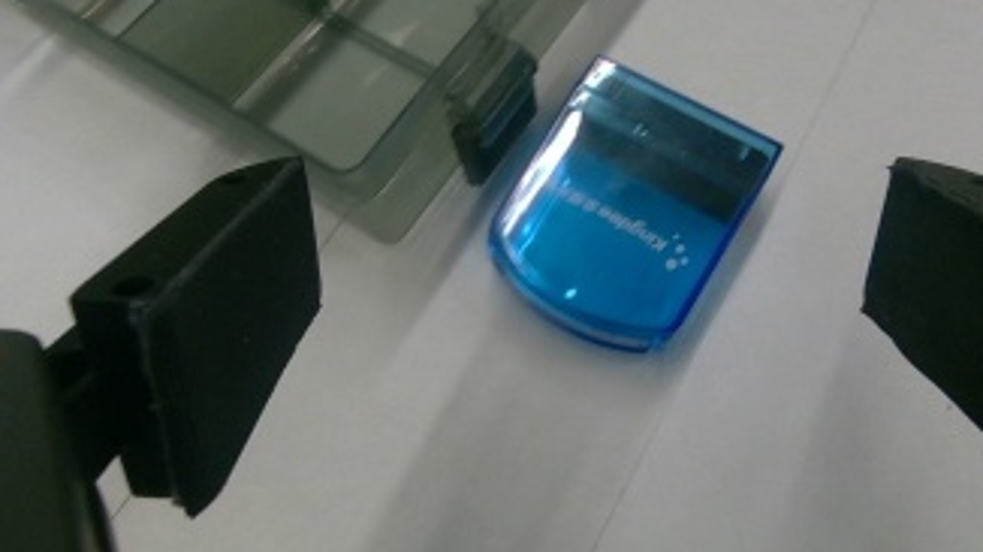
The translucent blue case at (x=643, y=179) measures 1.8 inches across.
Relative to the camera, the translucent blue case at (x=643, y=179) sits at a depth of 5.9 inches.
